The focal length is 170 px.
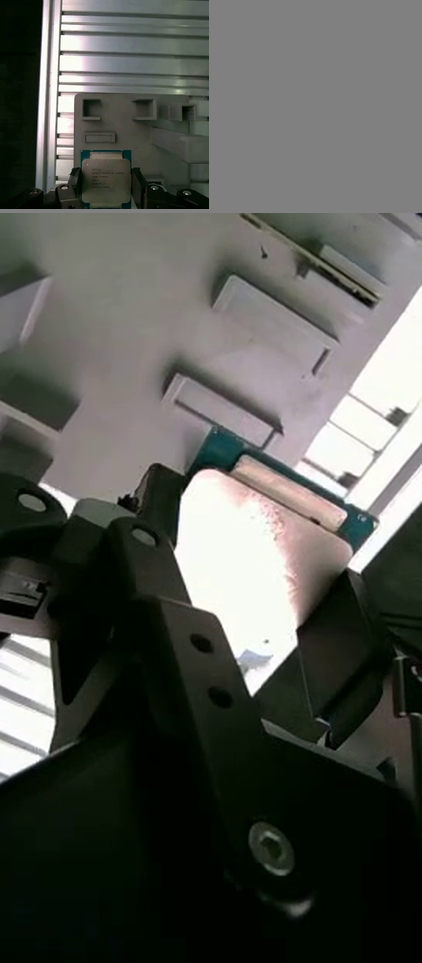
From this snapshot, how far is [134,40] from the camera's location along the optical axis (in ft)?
1.11

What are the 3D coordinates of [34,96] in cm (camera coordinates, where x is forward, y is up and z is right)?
(112.6, 5.4, -46.9)

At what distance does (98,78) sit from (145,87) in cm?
9.2

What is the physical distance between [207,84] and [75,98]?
0.26 meters

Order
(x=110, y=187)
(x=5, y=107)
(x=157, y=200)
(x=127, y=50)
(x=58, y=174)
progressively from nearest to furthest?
(x=157, y=200) < (x=110, y=187) < (x=58, y=174) < (x=127, y=50) < (x=5, y=107)

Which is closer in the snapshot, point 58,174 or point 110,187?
point 110,187

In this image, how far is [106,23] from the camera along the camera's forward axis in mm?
339

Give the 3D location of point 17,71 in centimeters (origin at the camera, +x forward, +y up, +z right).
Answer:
(112.4, 22.1, -58.2)

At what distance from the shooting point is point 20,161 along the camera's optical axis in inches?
43.36

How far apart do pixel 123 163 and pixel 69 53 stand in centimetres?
25.2

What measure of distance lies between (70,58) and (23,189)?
110.7 cm

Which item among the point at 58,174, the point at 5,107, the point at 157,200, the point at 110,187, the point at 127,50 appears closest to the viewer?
the point at 157,200

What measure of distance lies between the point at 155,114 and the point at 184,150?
0.338 ft

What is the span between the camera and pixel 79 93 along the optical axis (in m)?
0.32

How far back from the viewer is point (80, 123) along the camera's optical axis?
31.8 centimetres

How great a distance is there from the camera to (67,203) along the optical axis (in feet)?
0.29

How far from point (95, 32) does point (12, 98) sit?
3.237 feet

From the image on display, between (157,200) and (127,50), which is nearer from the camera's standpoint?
(157,200)

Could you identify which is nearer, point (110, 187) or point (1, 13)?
point (110, 187)

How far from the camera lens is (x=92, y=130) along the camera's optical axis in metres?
0.32

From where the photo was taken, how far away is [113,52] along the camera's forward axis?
0.34 m

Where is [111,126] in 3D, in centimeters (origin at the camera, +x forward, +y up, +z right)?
(32.2, -4.0, 1.2)

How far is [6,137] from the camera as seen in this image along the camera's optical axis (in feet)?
3.62
